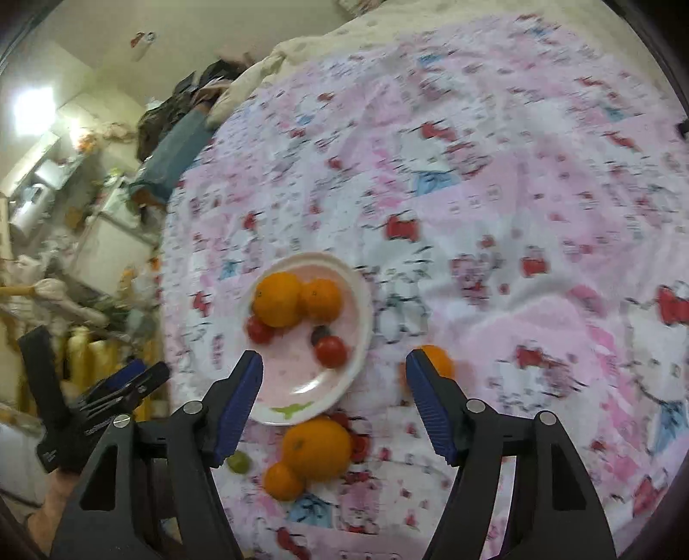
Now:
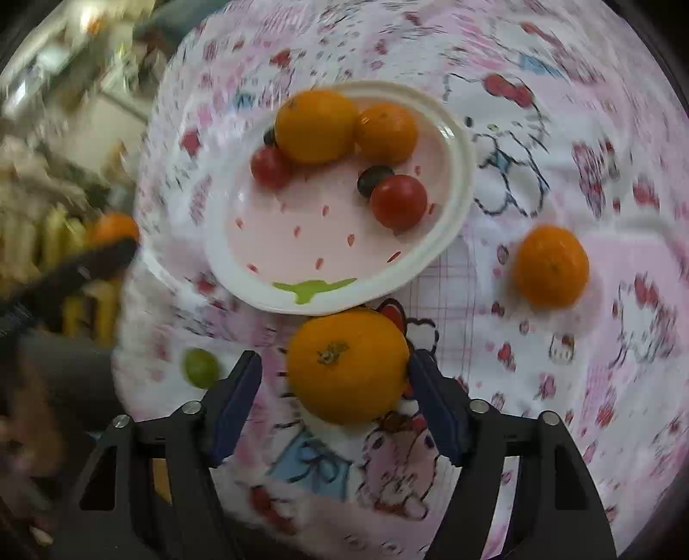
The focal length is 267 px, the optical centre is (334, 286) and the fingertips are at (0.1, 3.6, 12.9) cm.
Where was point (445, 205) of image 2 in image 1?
[357, 348]
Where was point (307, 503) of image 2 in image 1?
[311, 534]
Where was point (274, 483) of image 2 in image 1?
[290, 524]
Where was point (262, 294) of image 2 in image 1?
[265, 415]
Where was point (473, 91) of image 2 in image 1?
[379, 238]
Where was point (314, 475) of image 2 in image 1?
[312, 515]
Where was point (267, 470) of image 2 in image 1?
[284, 517]
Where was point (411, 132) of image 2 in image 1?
[335, 299]
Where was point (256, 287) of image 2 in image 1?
[261, 411]
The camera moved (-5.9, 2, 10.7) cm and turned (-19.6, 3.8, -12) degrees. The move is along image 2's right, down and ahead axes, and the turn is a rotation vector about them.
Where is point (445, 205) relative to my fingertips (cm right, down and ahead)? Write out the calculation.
Match in image 1: (357, 348)
Lens distortion: too large to triangulate
Depth ≈ 13.2 cm
Right of the camera ≈ 6.1 cm
Down from the camera ≈ -4.4 cm
Offset = (right, down, depth) - fingertips = (6.1, -4.4, 13.2) - (0.1, 3.6, 12.9) = (6.0, -8.0, 0.3) cm
Between the fingers? no
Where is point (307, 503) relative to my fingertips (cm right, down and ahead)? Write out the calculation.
Match in image 1: (311, 534)
Lens distortion: too large to triangulate
Depth ≈ 12.1 cm
Right of the camera ≈ -1.6 cm
Down from the camera ≈ 13.2 cm
Offset = (right, down, depth) - fingertips = (-1.6, 13.2, 12.1) - (0.1, 3.6, 12.9) = (-1.7, 9.6, -0.8) cm
Between the fingers? no
